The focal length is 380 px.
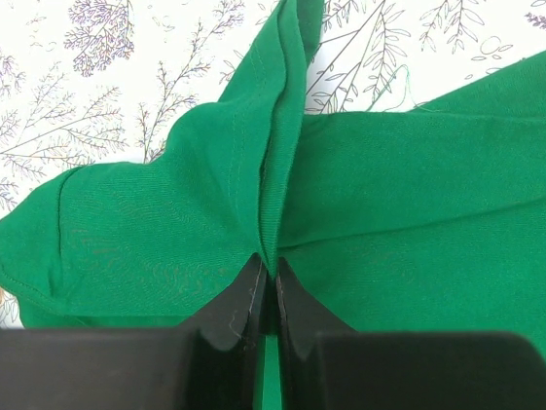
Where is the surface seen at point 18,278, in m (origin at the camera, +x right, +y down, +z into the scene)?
(-0.152, 0.044, 0.225)

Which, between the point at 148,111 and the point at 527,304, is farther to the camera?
the point at 148,111

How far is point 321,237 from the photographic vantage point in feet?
0.61

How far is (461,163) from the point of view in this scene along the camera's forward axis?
16.3cm

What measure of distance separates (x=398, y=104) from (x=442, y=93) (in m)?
0.02

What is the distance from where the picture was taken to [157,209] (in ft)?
0.63

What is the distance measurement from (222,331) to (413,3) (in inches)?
6.54

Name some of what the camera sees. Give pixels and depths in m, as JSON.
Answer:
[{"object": "green shirt", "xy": [407, 196], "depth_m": 0.172}]

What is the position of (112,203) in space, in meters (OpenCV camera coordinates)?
(-0.084, -0.001, 0.200)

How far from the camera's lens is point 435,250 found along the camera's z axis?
0.18m

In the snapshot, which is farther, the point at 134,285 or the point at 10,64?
the point at 10,64

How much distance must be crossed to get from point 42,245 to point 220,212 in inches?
4.41

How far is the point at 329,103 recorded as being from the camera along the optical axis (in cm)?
18.8

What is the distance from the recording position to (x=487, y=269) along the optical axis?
170 mm

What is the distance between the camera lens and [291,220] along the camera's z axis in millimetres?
186

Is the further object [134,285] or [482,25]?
[134,285]

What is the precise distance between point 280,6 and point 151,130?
0.10 m

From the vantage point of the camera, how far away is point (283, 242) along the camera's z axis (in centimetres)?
19.0
